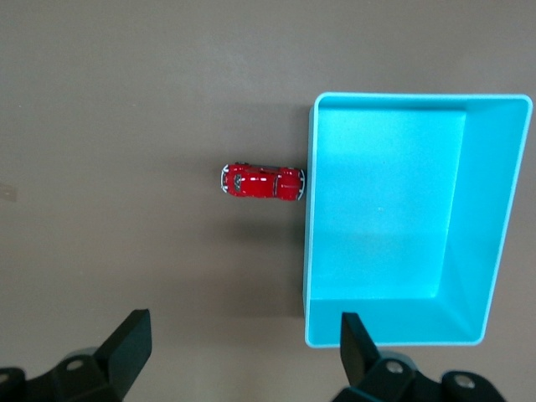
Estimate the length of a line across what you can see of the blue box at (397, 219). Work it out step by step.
True size ≈ 24.3 cm
Opposite edges: (307, 216), (507, 223)
Size in the image = √((507 - 307)² + (223 - 216)²) = 200 px
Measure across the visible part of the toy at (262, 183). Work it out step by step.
True size ≈ 4.4 cm
Opposite edges: (261, 197), (264, 165)
Size in the image = √((264 - 261)² + (197 - 165)²) = 32 px
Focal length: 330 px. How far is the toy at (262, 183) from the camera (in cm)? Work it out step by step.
Distance = focal length · true size / size in the image = 330 · 4.4 / 32 = 45.4 cm
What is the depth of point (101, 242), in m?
0.49
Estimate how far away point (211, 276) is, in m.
0.51
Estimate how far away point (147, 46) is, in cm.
42.1
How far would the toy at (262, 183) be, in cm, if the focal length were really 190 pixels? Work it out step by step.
Distance = focal length · true size / size in the image = 190 · 4.4 / 32 = 26.1 cm
